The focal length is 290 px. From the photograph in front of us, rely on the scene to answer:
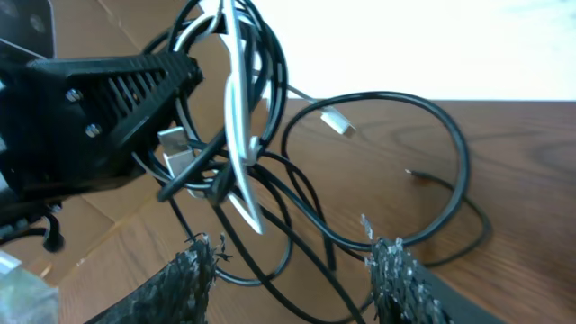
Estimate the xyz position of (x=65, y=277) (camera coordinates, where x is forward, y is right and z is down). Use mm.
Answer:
(778, -592, 316)

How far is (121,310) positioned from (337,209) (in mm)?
423

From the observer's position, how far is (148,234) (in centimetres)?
71.7

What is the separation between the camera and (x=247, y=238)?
0.520 meters

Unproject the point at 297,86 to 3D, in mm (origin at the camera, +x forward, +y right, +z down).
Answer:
(820, 34, -206)

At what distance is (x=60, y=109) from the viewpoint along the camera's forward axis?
0.145m

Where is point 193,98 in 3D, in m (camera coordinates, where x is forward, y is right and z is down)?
(0.901, -0.285, -0.191)

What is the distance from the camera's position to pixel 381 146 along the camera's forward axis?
52.0 centimetres

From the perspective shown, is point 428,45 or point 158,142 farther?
point 428,45

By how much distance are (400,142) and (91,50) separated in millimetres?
765

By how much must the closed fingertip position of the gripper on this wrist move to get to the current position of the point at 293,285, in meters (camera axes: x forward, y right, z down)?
(0.305, 0.012, 0.137)

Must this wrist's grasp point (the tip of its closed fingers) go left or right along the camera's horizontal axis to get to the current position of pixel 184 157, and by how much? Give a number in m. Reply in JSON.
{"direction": "left", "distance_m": 0.051}

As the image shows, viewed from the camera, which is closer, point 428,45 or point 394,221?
point 394,221

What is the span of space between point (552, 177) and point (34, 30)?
49.0cm

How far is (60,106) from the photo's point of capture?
0.477 feet

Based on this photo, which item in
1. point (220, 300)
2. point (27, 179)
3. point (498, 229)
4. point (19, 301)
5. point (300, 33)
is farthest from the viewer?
point (19, 301)

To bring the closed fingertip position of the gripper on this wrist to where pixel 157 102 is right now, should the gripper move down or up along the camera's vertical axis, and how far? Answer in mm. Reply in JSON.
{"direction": "up", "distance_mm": 66}

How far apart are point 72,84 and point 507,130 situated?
1.619 feet

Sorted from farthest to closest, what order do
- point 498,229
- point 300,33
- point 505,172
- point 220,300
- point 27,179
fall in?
1. point 300,33
2. point 220,300
3. point 505,172
4. point 498,229
5. point 27,179

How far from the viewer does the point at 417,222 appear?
37.5 centimetres

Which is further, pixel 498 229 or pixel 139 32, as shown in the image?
pixel 139 32

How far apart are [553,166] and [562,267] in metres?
0.129

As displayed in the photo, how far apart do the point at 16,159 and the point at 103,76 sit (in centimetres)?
5.7

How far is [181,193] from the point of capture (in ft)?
2.591

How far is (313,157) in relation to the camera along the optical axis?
59.9 centimetres

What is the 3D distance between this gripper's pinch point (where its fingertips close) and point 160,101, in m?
0.115

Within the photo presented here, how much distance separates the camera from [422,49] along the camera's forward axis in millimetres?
483
